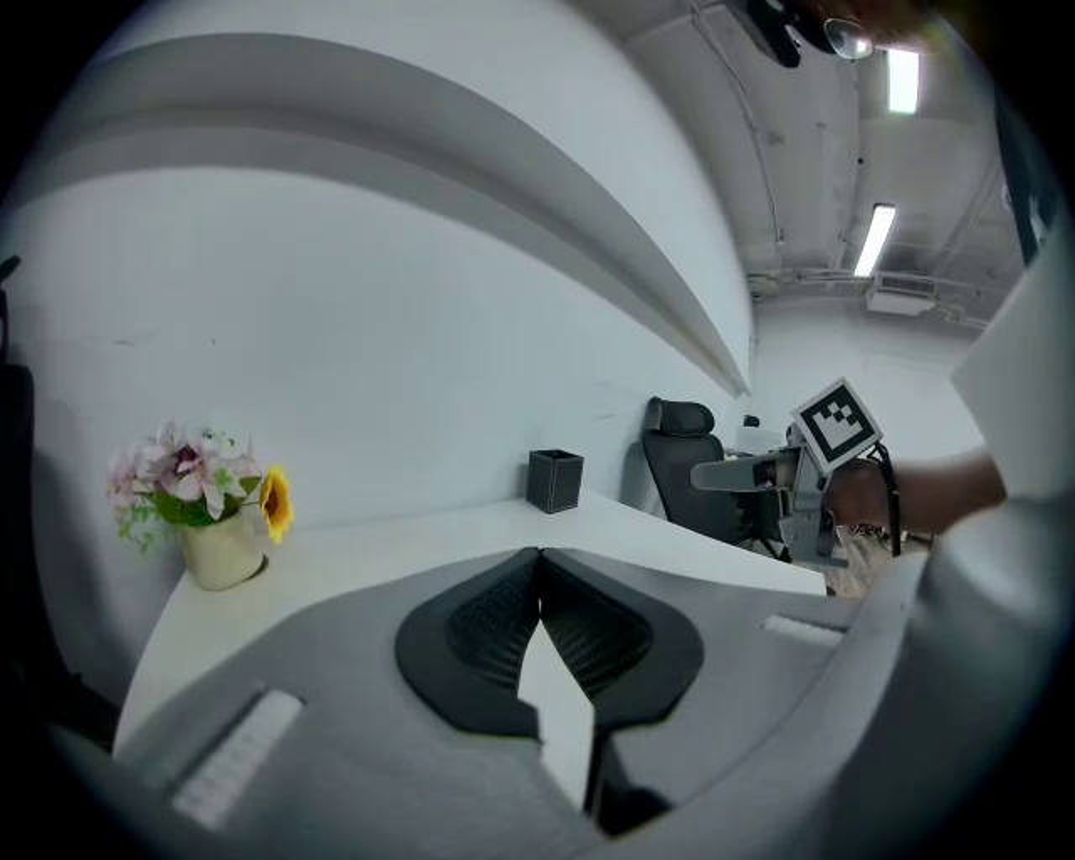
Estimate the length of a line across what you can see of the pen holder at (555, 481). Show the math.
True size ≈ 11.8 cm
Edge pixels: (526, 477), (579, 484)
Size in pixels = √((579 − 526)² + (484 − 477)²) = 53 px
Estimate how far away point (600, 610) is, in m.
0.069
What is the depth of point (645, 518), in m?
0.518
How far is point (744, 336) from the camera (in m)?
2.240
